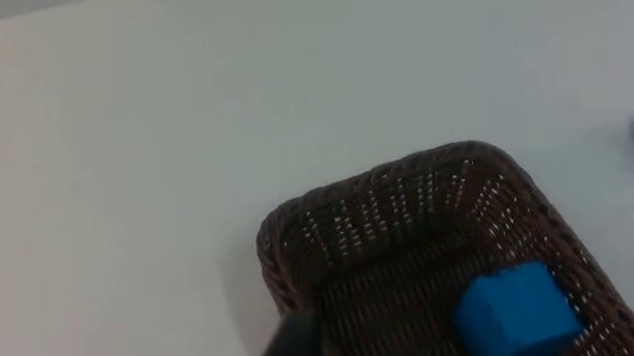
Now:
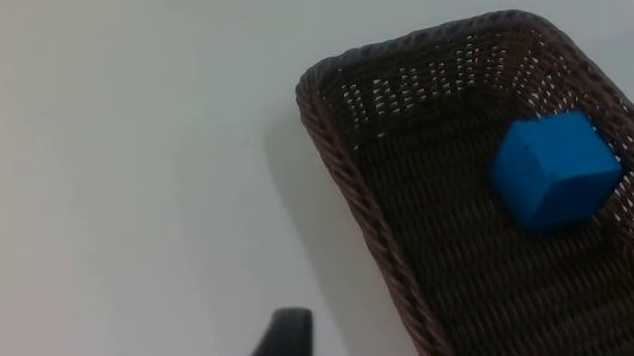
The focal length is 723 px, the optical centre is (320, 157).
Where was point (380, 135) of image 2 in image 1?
[341, 269]
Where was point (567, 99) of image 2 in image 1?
[526, 238]
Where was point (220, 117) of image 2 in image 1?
[177, 249]
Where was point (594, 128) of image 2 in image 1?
[553, 274]
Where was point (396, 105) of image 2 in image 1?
[358, 239]
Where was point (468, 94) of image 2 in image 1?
[429, 219]
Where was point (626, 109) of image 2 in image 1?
[585, 261]
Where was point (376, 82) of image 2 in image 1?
[338, 219]
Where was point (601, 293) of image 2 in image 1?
out of view
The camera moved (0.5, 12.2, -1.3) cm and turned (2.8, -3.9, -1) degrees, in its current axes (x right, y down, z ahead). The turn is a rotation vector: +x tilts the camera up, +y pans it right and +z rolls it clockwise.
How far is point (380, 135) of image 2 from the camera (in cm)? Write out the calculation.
In image 1: (341, 269)
Lens distortion: small
With the camera's turn undone = (341, 269) rotated by (-2.8, 3.9, 1) degrees = (389, 307)
Disparity in y = 307 − 135 = 172 px
Pixels from centre = 307 − 157 = 150 px
Depth = (focal length × move down − pixels from centre × move ahead) / disparity = (723 × 12.2 − 150 × (-1.3)) / 172 = (8820.6 − (-195)) / 172 = 9015.6 / 172 = 52.4 cm
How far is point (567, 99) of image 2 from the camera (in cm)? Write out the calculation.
In image 1: (526, 238)
Lens distortion: small
With the camera's turn undone = (526, 238) rotated by (-2.8, 3.9, 1) degrees = (580, 280)
Disparity in y = 280 − 99 = 181 px
Pixels from centre = 280 − 157 = 123 px
Depth = (focal length × move down − pixels from centre × move ahead) / disparity = (723 × 12.2 − 123 × (-1.3)) / 181 = (8820.6 − (-159.9)) / 181 = 8980.5 / 181 = 49.6 cm
